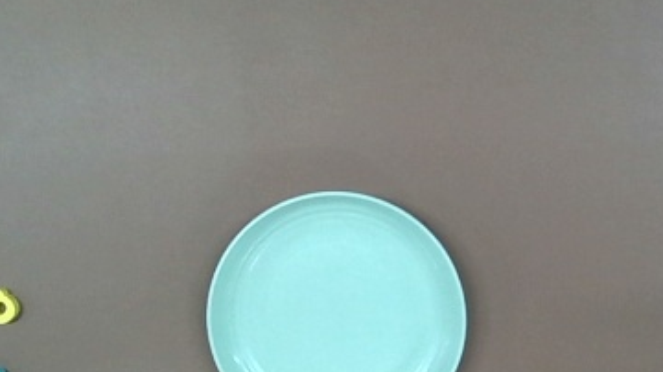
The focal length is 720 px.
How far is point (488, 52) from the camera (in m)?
0.541
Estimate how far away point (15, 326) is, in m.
0.573
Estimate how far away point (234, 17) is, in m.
0.537
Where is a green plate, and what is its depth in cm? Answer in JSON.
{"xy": [336, 317], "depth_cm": 56.7}
